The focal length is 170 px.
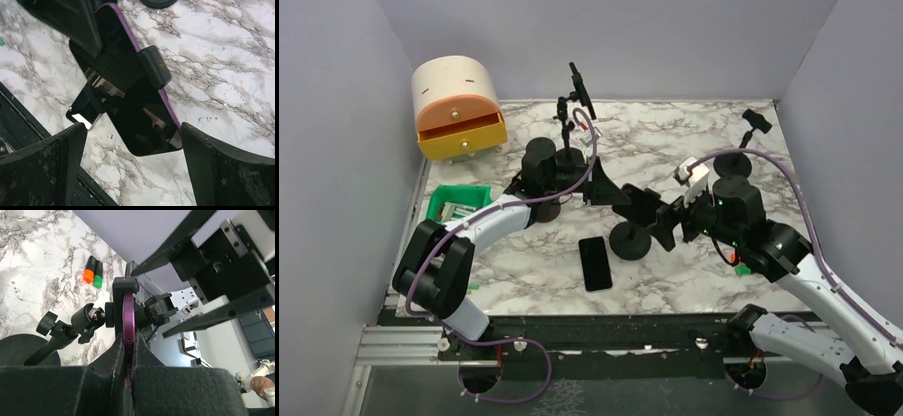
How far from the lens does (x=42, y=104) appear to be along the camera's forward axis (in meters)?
0.404

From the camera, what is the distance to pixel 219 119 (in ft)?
1.184

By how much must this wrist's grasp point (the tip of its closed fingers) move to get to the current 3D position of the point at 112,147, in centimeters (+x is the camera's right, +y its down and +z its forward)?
(-5.2, 7.6, 22.0)

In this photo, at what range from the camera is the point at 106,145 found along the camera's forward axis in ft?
1.220

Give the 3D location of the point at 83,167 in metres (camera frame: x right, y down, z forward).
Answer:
(-0.122, 0.139, 0.366)

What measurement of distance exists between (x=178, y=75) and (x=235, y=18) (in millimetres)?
202

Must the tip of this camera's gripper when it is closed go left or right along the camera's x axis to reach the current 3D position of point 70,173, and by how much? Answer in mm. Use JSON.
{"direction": "left", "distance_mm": 41}

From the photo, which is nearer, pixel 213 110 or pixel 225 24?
pixel 213 110

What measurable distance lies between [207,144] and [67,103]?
1.218 feet

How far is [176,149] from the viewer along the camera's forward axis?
160 millimetres

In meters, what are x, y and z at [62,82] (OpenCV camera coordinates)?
(-0.187, -0.054, 0.411)

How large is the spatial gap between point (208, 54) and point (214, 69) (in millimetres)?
39

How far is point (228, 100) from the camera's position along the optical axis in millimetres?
367

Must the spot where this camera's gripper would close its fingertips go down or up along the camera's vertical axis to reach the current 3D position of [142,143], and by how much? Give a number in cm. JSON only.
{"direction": "down", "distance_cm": 2.1}

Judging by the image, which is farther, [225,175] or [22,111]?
[22,111]

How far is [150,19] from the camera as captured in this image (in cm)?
42.3

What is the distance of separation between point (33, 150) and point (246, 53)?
0.449 meters

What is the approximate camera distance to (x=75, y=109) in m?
0.387

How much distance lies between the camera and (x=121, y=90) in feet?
0.528

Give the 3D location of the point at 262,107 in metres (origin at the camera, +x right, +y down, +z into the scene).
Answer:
(0.267, 0.006, 0.358)

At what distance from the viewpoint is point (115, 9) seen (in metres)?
0.134

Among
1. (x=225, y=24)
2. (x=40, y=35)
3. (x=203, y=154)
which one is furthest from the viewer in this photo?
(x=40, y=35)

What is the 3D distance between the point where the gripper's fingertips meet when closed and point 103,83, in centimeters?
5.3

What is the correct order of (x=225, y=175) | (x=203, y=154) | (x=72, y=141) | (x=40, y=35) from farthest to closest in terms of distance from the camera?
(x=40, y=35) > (x=72, y=141) > (x=203, y=154) > (x=225, y=175)

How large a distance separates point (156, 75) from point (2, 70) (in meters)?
0.478

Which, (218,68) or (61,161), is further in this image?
(218,68)

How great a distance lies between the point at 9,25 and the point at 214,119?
0.585 m
